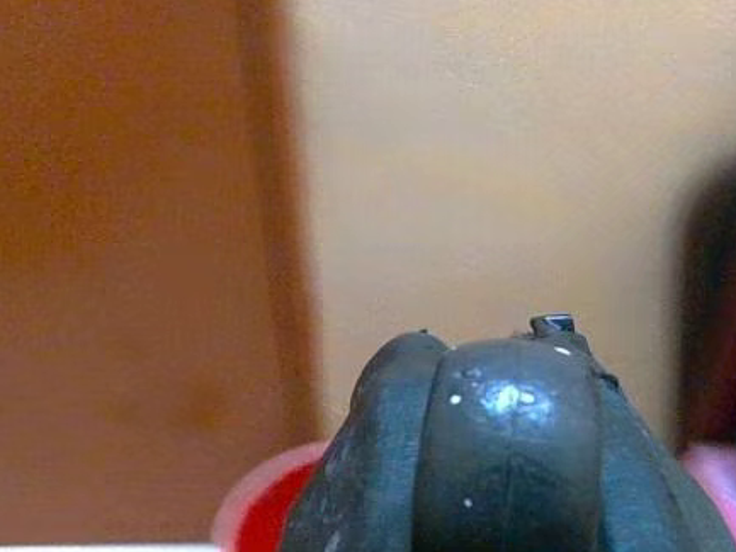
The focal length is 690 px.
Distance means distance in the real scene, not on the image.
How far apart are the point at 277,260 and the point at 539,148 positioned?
314 millimetres

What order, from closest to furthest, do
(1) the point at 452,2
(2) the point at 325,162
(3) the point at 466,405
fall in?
(3) the point at 466,405, (1) the point at 452,2, (2) the point at 325,162

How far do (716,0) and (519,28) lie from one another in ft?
0.606

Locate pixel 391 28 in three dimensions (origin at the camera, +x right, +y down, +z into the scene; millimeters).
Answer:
(23, -232, 660)

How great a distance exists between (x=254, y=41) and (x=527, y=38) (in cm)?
25.9

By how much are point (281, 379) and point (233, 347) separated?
71 mm

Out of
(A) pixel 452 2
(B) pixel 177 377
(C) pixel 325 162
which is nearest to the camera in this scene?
(A) pixel 452 2

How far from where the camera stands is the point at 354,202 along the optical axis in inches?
29.56

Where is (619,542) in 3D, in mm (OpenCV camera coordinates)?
(22, 23, 57)

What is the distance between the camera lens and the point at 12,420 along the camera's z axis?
900 millimetres

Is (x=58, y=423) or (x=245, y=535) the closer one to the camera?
(x=245, y=535)

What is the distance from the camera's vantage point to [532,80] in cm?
67.0

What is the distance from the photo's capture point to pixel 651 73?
661 mm

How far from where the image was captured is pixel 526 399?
0.194 feet

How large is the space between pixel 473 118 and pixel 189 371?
1.509ft

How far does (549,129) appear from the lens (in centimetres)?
69.3

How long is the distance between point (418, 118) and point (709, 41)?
28.9 cm

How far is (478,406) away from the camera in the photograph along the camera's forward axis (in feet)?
0.193

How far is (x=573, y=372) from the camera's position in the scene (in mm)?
63

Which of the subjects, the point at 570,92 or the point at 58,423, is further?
the point at 58,423

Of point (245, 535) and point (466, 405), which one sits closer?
point (466, 405)

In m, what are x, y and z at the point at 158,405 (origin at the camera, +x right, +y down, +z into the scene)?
(-0.262, 0.164, 0.886)

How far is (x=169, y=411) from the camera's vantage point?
89.0cm
